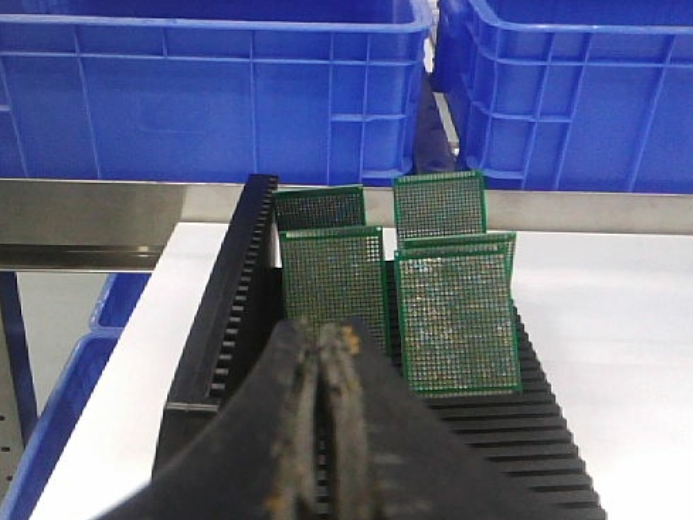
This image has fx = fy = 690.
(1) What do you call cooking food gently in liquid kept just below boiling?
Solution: Simmering
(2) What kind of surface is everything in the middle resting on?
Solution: A white tabletop
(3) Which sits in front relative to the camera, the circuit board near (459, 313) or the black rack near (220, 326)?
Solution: the black rack
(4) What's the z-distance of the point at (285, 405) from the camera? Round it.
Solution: 9 cm
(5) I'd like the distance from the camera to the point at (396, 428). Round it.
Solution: 8 cm
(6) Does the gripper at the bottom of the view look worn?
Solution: Yes, its dark fingers have scuffed, brownish patches near the tips.
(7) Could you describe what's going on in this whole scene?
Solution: Several green perforated circuit boards stand upright in a slotted black rack on a white table. Large blue plastic bins sit behind them on a metal surface, and a dark gripper reaches in from the bottom of the view.
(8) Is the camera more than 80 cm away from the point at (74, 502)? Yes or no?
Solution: no
